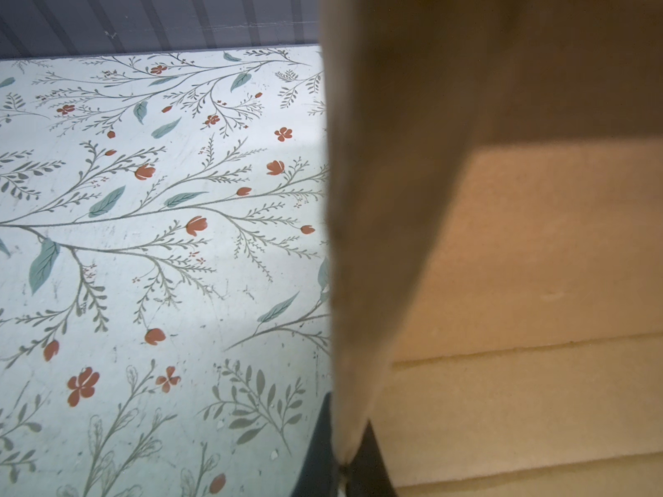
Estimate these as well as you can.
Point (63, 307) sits 178 mm from the camera.
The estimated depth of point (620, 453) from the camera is 126 mm.
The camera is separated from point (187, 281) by 183 mm.
